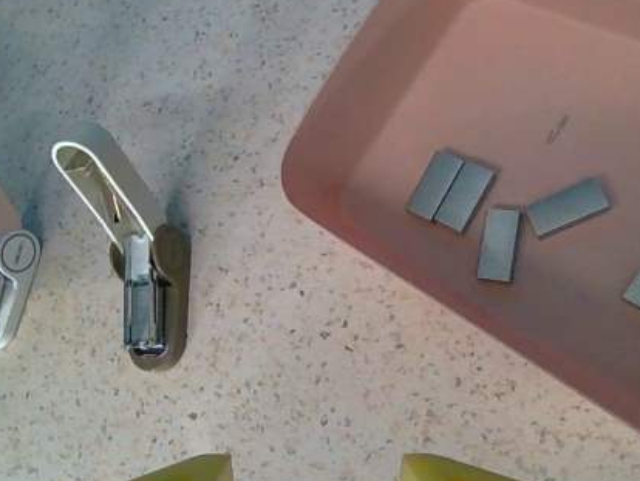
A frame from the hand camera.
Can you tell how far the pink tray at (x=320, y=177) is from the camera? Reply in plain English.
Depth: 245 mm.
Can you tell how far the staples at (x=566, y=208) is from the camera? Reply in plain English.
Depth: 217 mm.
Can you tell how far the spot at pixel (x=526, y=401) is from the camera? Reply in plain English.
Depth: 212 mm.
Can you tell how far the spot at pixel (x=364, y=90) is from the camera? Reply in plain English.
Depth: 242 mm.
